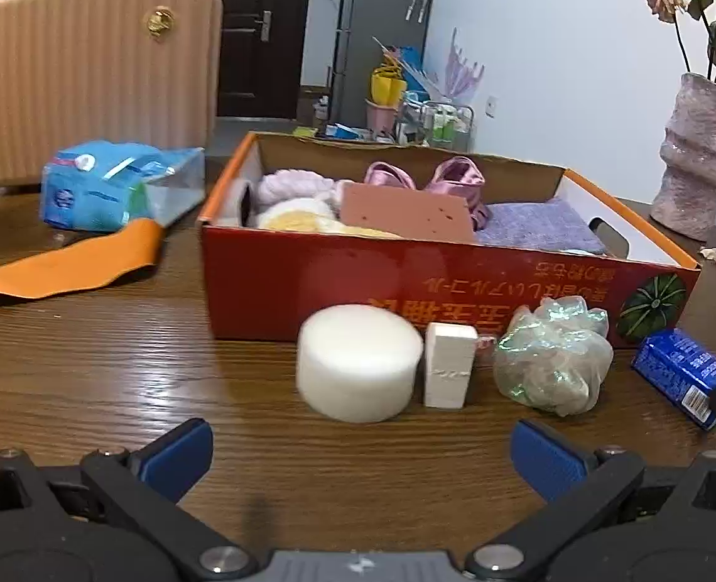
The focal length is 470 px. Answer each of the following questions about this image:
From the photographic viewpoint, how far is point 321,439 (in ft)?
0.692

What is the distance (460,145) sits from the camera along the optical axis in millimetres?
2040

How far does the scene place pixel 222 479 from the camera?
183 millimetres

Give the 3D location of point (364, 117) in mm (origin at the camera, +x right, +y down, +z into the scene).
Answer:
(41, -1147, 2974)

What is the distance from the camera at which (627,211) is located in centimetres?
36.2

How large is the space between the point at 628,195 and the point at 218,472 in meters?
1.159

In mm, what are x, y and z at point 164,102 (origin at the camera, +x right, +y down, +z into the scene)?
(-198, -194, 425)

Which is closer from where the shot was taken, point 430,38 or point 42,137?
point 42,137

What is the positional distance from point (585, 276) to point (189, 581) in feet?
0.872

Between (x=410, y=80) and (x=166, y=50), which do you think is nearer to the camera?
(x=166, y=50)

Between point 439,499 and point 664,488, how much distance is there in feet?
0.408

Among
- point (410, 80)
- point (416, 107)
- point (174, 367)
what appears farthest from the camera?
point (410, 80)

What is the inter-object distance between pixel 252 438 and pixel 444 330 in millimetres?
105

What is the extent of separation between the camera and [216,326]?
261 mm

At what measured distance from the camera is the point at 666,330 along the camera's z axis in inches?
11.08

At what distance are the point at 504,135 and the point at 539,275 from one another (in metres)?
1.636

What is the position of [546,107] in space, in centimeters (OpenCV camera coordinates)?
(62.5, -62.0, 140.1)

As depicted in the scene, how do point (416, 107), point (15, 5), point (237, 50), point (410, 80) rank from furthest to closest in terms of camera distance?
point (237, 50) → point (410, 80) → point (416, 107) → point (15, 5)

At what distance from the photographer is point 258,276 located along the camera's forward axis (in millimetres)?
244

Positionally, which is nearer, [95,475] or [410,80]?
[95,475]

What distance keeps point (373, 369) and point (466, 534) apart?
0.278 feet

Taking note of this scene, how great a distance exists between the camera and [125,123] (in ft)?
1.399

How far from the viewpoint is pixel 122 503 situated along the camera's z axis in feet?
0.229
